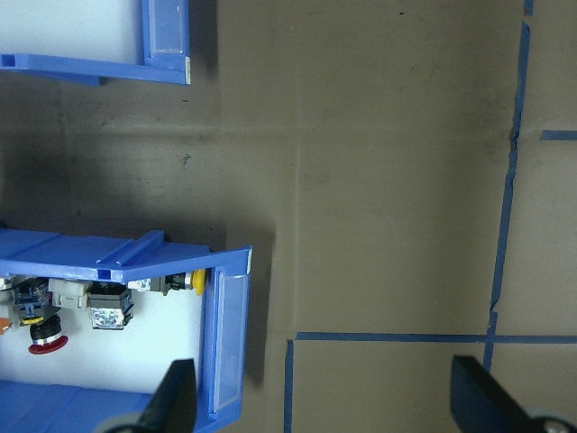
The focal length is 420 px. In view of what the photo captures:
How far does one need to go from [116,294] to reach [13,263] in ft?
0.366

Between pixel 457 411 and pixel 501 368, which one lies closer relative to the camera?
pixel 457 411

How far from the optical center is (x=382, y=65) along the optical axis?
1.419ft

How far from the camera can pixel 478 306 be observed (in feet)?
1.596

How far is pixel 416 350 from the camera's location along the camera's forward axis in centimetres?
49.9

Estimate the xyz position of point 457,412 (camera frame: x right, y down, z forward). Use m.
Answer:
(0.056, 0.066, 0.140)

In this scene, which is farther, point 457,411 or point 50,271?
point 50,271

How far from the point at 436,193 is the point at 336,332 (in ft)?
0.651

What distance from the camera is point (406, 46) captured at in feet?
1.405

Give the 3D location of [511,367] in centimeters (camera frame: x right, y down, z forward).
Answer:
(26.5, 18.3, 50.2)

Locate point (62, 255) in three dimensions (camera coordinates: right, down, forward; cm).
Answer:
(-20.7, 3.6, 37.5)

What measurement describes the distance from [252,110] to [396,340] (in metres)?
0.314

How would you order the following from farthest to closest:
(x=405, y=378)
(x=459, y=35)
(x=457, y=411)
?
(x=405, y=378) → (x=459, y=35) → (x=457, y=411)

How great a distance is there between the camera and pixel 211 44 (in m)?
0.431

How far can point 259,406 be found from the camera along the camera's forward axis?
51.8cm

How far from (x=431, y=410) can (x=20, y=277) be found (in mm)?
491

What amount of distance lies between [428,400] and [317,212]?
275 mm

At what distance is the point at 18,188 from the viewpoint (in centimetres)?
46.6

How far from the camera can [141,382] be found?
50.3cm

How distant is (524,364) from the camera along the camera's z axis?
0.501 meters

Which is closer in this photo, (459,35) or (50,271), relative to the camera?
(50,271)

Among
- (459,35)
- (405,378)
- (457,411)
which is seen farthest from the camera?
(405,378)

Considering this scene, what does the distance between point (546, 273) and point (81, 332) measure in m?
0.543
